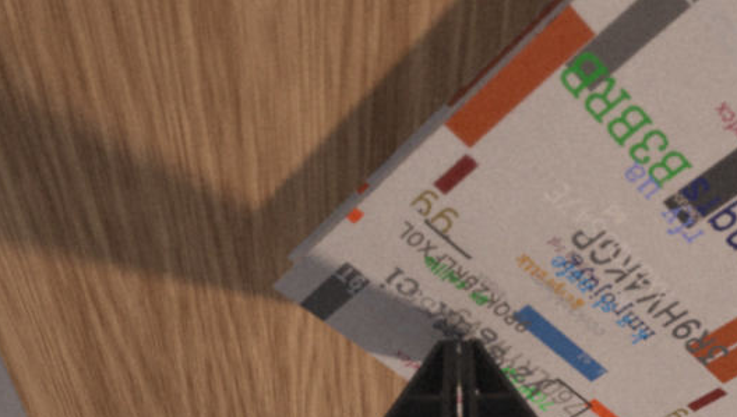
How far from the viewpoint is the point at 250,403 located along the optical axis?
18.4cm

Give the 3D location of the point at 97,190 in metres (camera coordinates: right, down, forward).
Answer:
(-0.067, -0.005, 0.150)

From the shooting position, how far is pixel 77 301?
0.171 metres

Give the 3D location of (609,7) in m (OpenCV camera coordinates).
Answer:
(0.044, -0.037, 0.093)

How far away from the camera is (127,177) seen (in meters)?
0.146

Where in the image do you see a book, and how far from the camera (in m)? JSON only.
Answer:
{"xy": [736, 187], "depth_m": 0.105}

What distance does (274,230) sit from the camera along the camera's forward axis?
0.147m

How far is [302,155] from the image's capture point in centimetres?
13.5

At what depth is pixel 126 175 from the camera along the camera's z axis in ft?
0.479

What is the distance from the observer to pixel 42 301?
0.173 meters

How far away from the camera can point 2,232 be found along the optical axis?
0.531 ft
